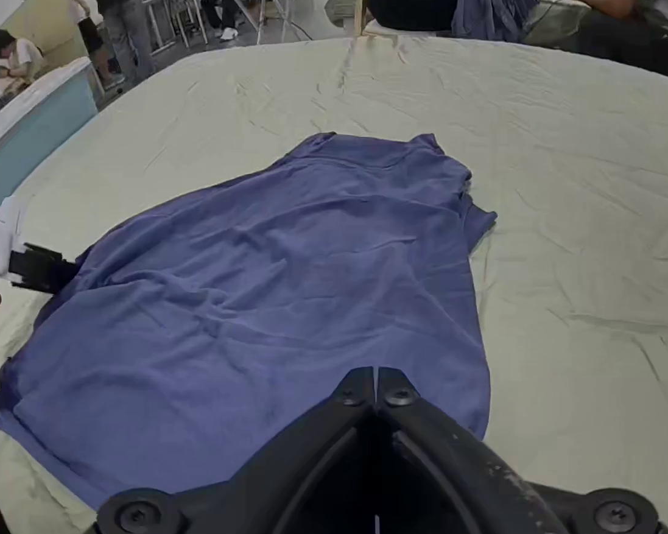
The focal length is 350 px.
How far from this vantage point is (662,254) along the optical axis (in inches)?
9.36

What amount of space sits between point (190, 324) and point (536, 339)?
0.969ft

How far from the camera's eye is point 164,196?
1.452 ft

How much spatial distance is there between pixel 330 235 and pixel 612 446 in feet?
0.960

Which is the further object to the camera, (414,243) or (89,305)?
(89,305)

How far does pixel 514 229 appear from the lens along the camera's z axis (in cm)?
30.1

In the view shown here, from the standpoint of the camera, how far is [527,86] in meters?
0.478

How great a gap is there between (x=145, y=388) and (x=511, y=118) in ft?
1.803

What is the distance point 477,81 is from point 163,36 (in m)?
4.898

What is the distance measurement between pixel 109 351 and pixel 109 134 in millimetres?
597

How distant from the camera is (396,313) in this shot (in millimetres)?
266

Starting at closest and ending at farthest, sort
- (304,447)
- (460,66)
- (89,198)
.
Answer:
(304,447), (89,198), (460,66)

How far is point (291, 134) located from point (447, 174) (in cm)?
24.8

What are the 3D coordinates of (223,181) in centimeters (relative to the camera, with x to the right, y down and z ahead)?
(-14.8, -10.9, 43.6)

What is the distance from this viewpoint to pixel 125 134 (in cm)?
62.6

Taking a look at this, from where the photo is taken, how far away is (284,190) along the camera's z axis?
380 millimetres

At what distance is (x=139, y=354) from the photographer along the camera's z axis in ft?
0.958

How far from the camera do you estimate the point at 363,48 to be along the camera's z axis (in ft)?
2.299

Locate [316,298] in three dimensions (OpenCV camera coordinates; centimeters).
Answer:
(-1.5, 2.7, 29.6)

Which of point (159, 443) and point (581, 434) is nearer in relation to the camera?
point (581, 434)

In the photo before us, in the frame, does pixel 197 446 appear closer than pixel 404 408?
No

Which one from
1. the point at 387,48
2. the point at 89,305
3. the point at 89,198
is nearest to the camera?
the point at 89,305

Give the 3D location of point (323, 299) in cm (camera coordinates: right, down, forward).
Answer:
(-1.0, 2.8, 29.4)
